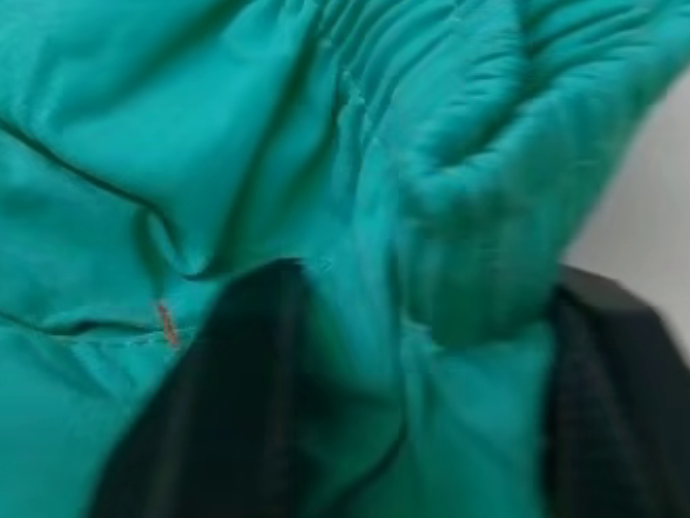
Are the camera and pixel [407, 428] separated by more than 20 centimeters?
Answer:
Nope.
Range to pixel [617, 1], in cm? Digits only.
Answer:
7.6
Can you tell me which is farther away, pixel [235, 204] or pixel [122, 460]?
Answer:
pixel [235, 204]
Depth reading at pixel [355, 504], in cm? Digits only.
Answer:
8.6
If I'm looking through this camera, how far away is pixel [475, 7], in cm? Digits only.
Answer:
8.2
